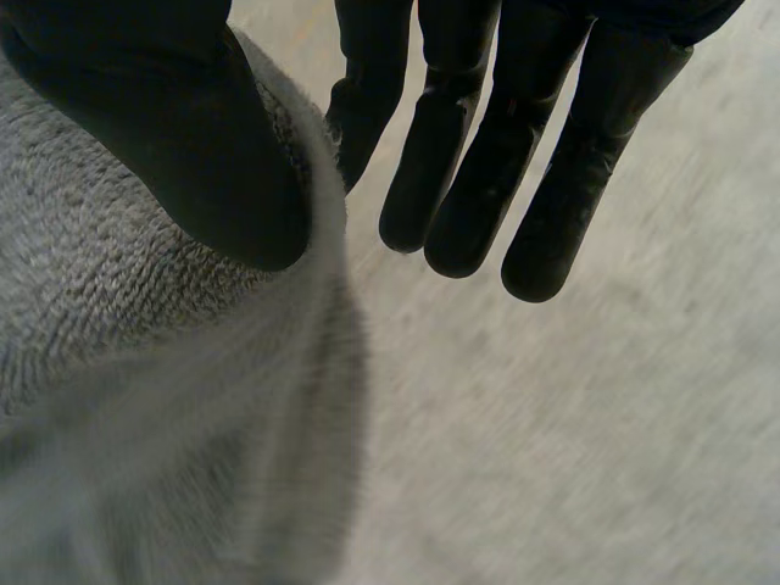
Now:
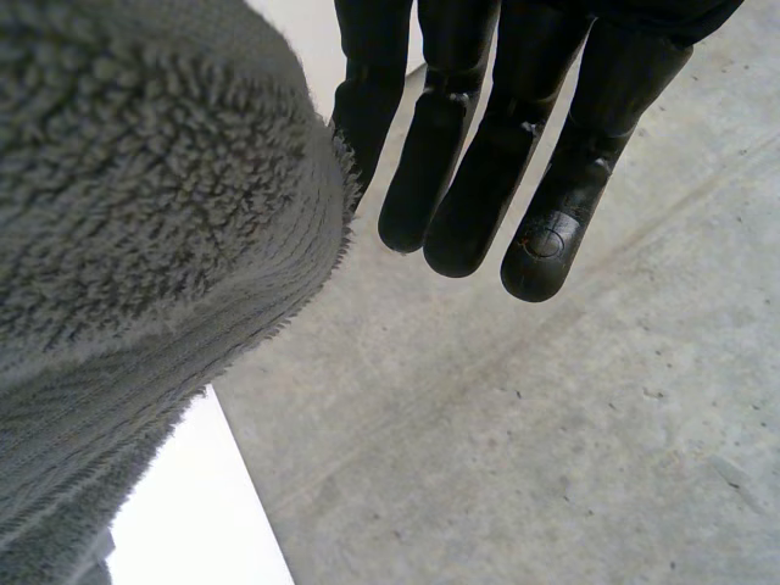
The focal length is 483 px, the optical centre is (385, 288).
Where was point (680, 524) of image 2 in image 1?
[592, 347]
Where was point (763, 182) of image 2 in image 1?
out of view
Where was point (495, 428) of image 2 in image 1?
[407, 304]
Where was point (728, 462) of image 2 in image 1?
[625, 278]
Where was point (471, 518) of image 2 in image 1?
[400, 396]
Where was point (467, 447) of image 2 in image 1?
[383, 330]
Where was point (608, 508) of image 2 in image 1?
[526, 351]
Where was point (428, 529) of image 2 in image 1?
[361, 418]
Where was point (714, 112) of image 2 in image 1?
out of view
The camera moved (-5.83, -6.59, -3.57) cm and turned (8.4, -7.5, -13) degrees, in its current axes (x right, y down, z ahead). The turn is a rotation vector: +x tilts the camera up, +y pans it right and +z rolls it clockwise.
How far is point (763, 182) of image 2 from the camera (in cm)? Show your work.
Same point in image 1: out of view, so can't triangulate
Estimated depth ≈ 69.7 cm
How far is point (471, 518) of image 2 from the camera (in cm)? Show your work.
Same point in image 1: (400, 396)
Lens distortion: small
With the camera's turn undone = (400, 396) rotated by (-8.4, 7.5, 13) degrees = (431, 482)
Disparity in x = 431 − 471 = -40 px
Pixels from centre = 431 − 385 = 46 px
Depth = (focal length × move right − pixels from centre × move ahead) / disparity = (483 × (-5.83) − 46 × (-3.57)) / (-40) = (-2815.89 − (-164.22)) / (-40) = -2651.67 / (-40) = 66.3 cm
